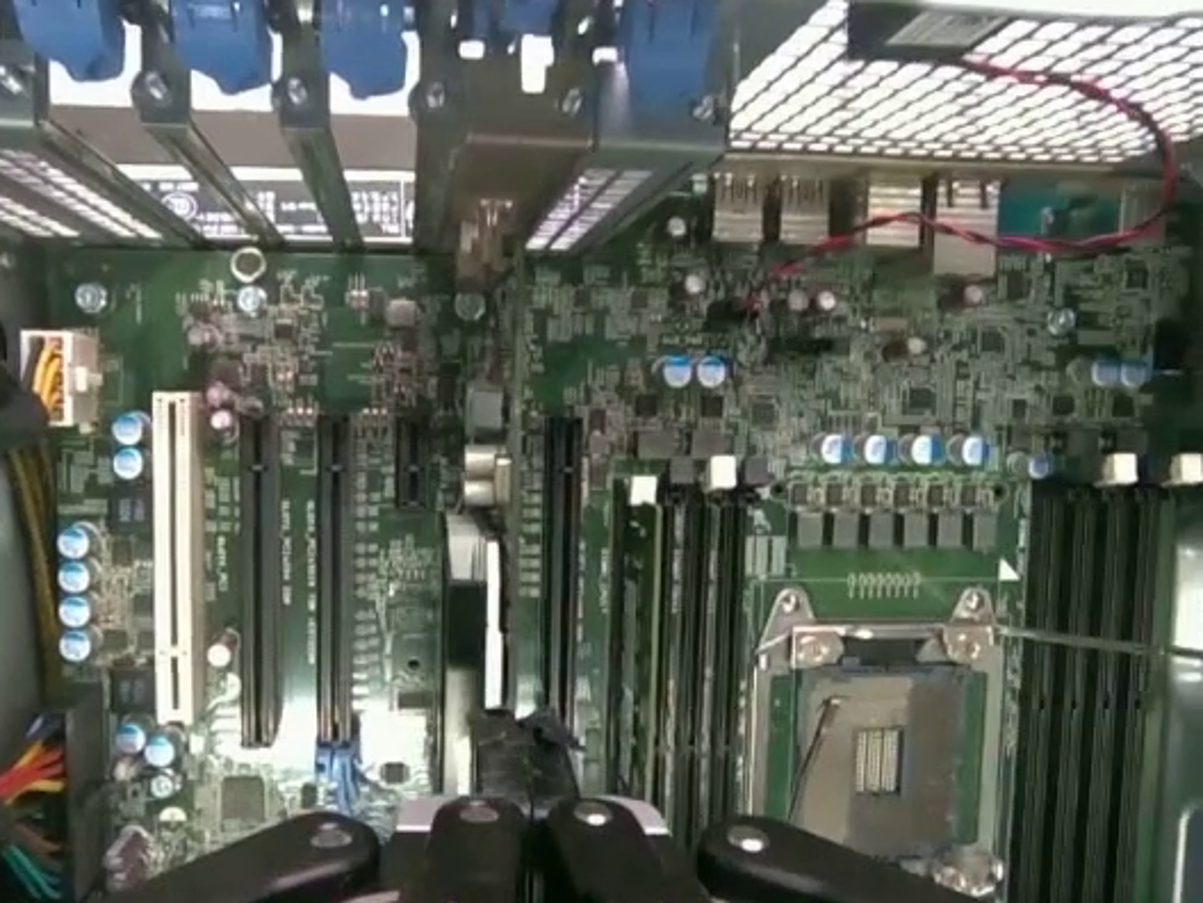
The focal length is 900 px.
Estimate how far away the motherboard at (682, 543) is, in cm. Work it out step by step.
Real span: about 27.2 cm
Edge pixels: (61, 540), (1031, 546)
Apparent span = sqrt((1031 - 61)^2 + (546 - 540)^2) = 970 px
Depth = focal length * real span / apparent span = 900 * 27.2 / 970 = 25.2 cm
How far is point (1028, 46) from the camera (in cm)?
14.0
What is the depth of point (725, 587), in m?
0.252
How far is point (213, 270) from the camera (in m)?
0.238
